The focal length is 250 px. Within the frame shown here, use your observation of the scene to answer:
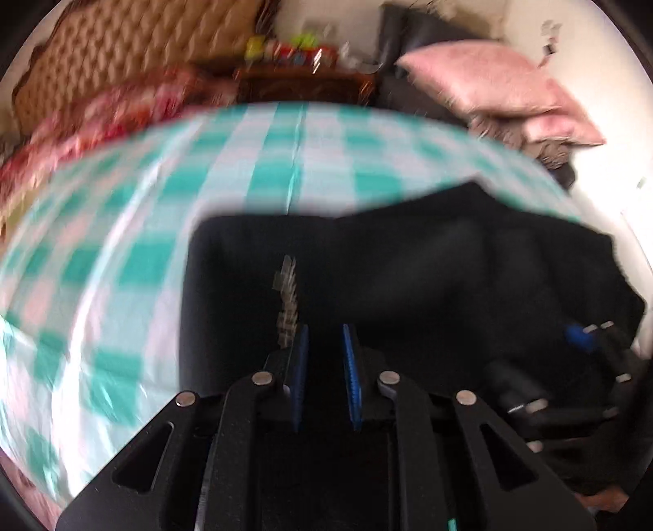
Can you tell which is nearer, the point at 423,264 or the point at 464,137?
the point at 423,264

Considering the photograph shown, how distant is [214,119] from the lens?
369 mm

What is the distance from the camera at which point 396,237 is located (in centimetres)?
16.0

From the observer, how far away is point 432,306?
0.147 meters

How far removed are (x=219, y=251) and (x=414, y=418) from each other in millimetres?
130

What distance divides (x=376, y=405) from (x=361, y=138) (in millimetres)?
357

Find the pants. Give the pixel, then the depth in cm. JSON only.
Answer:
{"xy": [449, 266], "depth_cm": 15.2}

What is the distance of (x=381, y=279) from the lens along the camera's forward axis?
0.149 m

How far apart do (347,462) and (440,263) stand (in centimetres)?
13.1

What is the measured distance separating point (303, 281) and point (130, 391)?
152 millimetres

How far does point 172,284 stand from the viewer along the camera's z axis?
0.577 ft

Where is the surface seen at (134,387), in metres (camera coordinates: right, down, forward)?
(-0.137, 0.085, 0.126)

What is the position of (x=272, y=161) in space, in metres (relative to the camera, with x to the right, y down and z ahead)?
(-0.064, -0.128, 0.278)

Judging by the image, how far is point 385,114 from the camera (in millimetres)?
420

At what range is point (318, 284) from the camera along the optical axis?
0.146 m

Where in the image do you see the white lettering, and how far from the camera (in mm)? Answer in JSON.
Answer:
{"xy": [287, 302], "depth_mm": 140}

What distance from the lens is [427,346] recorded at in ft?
0.467

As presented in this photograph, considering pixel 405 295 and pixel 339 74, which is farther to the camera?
pixel 339 74

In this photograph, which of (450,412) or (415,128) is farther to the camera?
(415,128)
